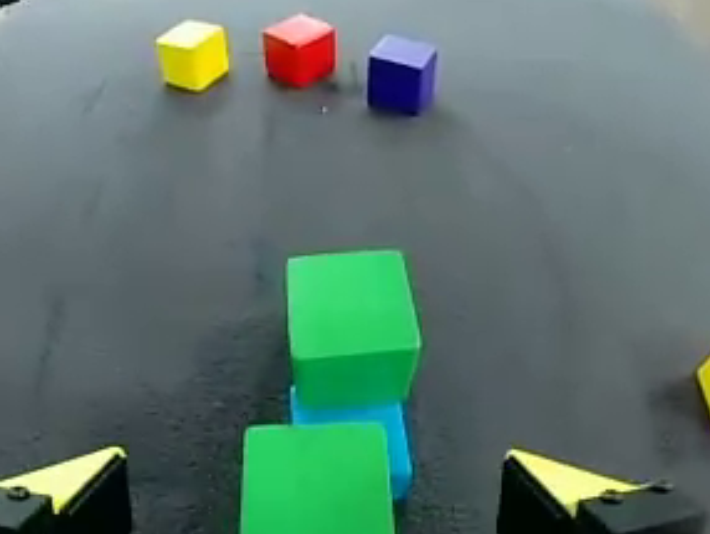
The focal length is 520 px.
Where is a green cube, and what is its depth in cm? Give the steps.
Pixel: (351, 306)
Endpoints: (348, 254), (360, 405)
Span in pixels = √((360 - 348)² + (405 - 254)²) = 151 px
Real span ≈ 4.0 cm
Distance from the camera = focal length × real span / span in pixels = 520 × 4.0 / 151 = 13.8 cm
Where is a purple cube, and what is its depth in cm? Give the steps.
Pixel: (400, 80)
Endpoints: (367, 70), (434, 79)
Span in pixels = √((434 - 367)² + (79 - 70)²) = 68 px
Real span ≈ 3.6 cm
Distance from the camera = focal length × real span / span in pixels = 520 × 3.6 / 68 = 27.5 cm
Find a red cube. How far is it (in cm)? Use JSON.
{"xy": [301, 43], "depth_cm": 27.4}
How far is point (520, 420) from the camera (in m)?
0.167
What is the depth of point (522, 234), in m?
0.220
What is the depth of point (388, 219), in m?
0.228
